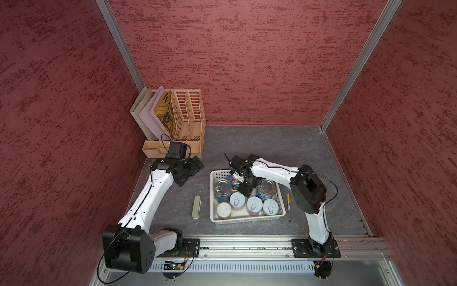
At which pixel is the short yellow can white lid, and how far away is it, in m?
(224, 210), 0.790 m
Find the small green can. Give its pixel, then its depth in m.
(270, 207), 0.811 m
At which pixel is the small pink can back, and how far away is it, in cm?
(254, 204), 81.9 cm
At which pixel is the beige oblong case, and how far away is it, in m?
(196, 208), 0.830 m
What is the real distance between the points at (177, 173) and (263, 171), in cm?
29.6
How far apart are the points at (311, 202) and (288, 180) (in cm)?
9.0
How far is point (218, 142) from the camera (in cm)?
114.2
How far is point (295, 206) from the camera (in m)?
0.88
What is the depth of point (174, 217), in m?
0.84
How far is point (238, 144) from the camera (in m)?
1.13
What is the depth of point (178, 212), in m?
0.85
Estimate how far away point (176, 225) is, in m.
0.82
